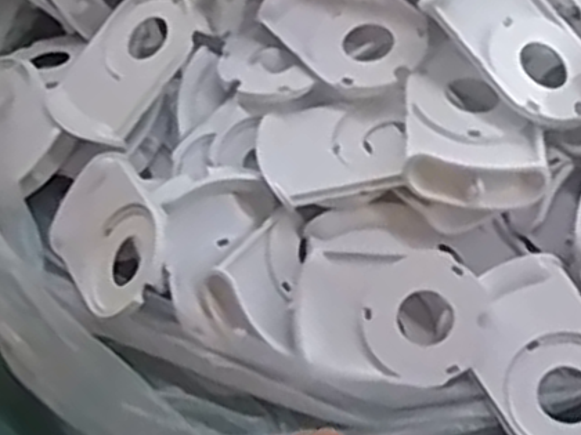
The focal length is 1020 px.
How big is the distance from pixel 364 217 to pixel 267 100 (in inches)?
2.98

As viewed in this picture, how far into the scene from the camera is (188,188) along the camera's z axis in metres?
0.46

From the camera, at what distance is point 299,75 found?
49.0 cm

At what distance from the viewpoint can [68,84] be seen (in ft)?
1.67

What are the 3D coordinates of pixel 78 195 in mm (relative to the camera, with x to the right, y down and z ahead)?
(-102, -11, 482)

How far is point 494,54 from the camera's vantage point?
1.495ft

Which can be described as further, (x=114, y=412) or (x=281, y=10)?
(x=281, y=10)

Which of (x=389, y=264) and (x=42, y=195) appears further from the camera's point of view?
(x=42, y=195)

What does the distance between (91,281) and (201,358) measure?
0.207 feet

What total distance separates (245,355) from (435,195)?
10.7cm

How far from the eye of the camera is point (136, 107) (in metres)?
0.48

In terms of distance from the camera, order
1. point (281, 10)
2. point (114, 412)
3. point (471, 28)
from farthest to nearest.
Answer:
point (281, 10)
point (471, 28)
point (114, 412)

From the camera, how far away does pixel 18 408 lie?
1.472 ft

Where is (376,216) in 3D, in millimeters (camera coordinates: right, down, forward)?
(38, -1, 465)

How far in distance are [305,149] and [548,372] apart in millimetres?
145

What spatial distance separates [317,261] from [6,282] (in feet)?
0.46

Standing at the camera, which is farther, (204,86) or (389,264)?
(204,86)

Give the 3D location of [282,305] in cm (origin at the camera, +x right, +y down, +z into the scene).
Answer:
(-0.4, 4.0, 46.7)

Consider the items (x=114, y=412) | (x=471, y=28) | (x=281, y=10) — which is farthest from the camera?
(x=281, y=10)

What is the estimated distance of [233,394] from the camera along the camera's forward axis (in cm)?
44.8

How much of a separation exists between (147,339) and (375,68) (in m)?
0.16

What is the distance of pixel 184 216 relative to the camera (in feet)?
1.51

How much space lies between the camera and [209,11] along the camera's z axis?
1.650ft
